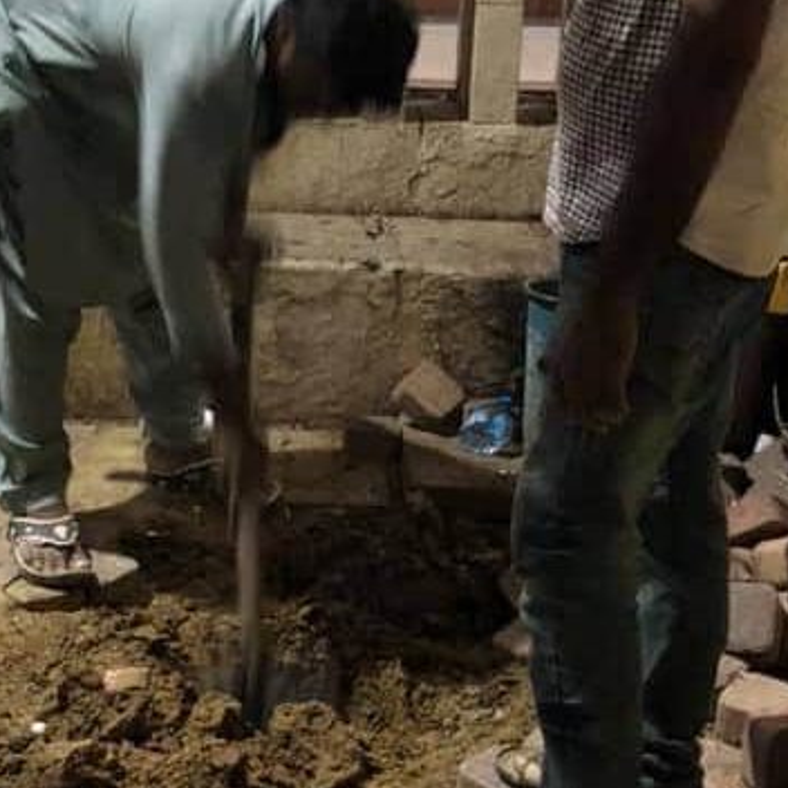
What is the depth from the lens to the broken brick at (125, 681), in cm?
320.6
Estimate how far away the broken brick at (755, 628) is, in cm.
324.8
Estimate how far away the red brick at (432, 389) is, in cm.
446.9
